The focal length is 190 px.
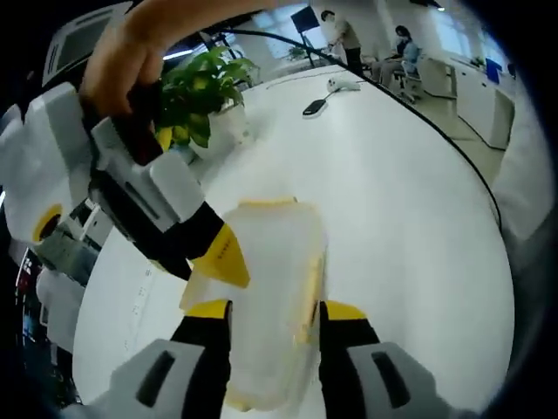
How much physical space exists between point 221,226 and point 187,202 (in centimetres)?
2.6

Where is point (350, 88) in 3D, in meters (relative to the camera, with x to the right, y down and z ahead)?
(0.270, -0.467, 0.520)

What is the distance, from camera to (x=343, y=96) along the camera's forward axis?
0.502 metres

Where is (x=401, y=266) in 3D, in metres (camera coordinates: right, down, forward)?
(0.130, 0.053, 0.156)

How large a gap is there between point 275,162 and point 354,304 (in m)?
0.296

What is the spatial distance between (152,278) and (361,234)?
0.369 m

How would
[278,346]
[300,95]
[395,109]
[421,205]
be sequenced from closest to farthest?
[278,346], [421,205], [395,109], [300,95]

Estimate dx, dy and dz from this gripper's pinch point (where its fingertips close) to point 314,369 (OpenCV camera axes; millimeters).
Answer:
(37, 94, 1)

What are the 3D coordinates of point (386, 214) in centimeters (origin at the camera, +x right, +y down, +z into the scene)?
(13.6, -0.2, 20.1)

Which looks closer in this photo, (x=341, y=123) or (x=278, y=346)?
(x=278, y=346)

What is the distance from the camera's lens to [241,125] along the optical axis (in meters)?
0.429

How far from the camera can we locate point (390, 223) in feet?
0.626

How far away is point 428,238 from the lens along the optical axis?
15.7 centimetres

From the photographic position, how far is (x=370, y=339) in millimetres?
59

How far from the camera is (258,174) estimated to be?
35.7cm

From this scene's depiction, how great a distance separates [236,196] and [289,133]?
22.5cm

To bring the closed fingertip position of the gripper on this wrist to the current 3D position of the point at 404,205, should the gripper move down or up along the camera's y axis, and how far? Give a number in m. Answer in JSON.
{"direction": "up", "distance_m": 0.063}

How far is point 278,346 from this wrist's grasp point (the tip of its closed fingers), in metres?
0.085

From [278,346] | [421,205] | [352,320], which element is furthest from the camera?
[421,205]

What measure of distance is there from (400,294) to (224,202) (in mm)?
316

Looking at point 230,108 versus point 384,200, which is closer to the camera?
point 384,200

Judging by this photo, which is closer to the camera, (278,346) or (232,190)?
(278,346)

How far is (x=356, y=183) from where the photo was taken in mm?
249

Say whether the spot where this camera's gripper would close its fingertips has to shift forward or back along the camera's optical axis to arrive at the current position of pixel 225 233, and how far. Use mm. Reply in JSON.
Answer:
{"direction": "back", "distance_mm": 28}

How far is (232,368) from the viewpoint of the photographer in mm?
146

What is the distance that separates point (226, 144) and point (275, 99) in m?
0.473

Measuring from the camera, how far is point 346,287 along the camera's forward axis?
16.9 centimetres
